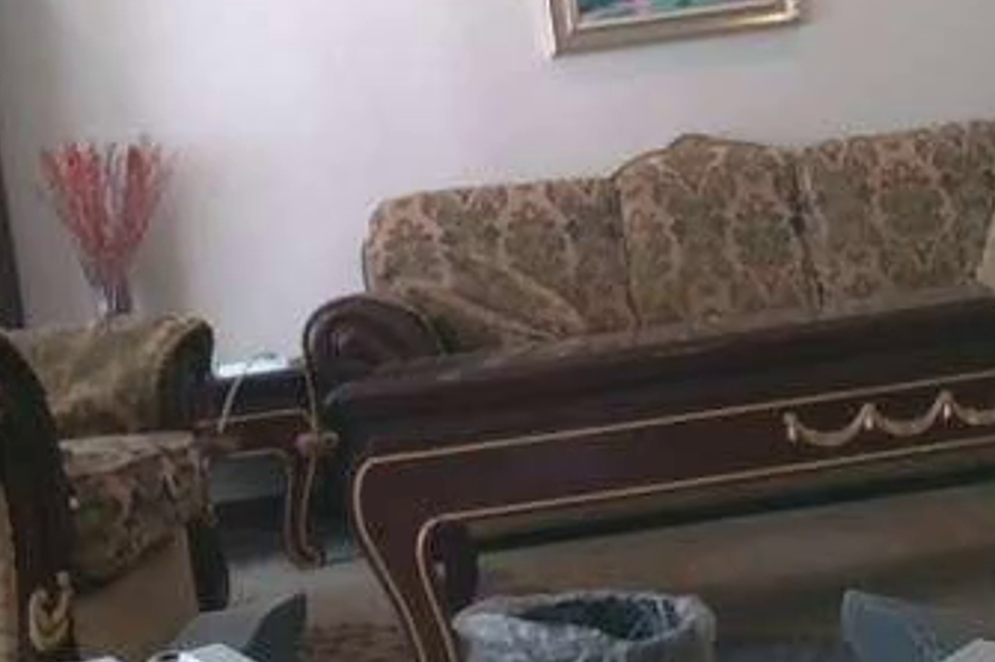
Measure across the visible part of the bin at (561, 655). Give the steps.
True size ~ 24.3 cm
Endpoints: (466, 660), (715, 649)
Size in the image = sqrt((715 - 466)**2 + (660 - 649)**2) = 249 px
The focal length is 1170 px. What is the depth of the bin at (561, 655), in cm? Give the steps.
Depth = focal length * true size / size in the image = 1170 * 24.3 / 249 = 114.2 cm
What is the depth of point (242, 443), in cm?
284.4
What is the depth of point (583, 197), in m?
3.406
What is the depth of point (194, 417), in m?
2.320
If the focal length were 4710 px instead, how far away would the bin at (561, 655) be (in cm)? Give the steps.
Depth = focal length * true size / size in the image = 4710 * 24.3 / 249 = 459.7 cm
